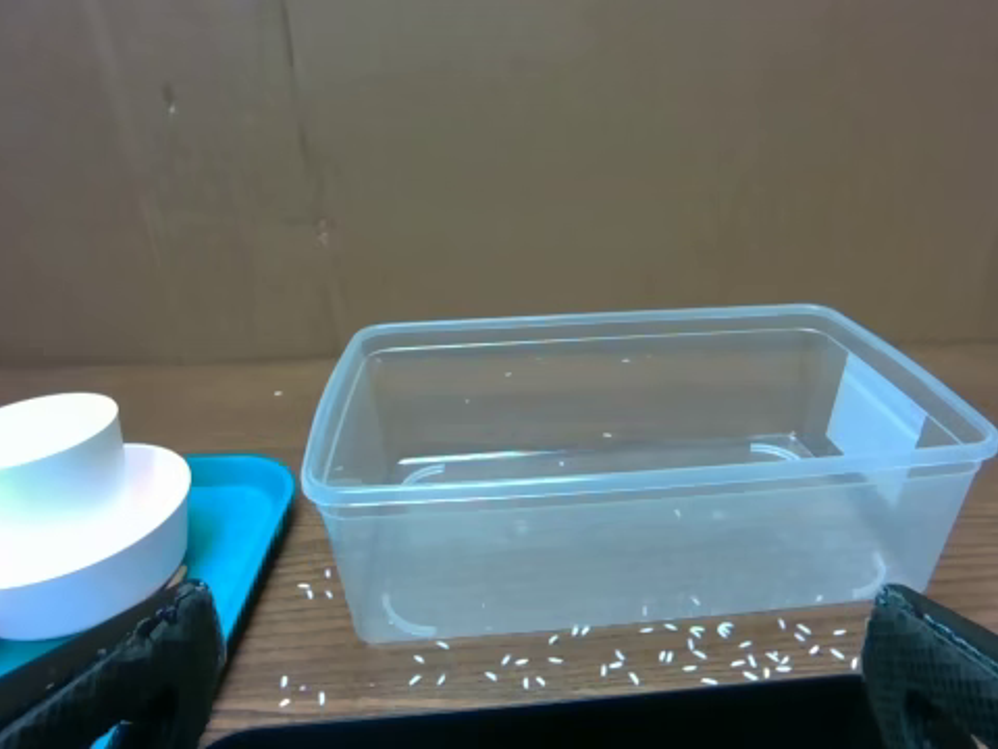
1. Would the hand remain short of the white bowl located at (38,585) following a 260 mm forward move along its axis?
Nope
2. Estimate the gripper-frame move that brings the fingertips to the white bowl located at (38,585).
0.221 m to the left, then 0.136 m down, then 0.154 m forward
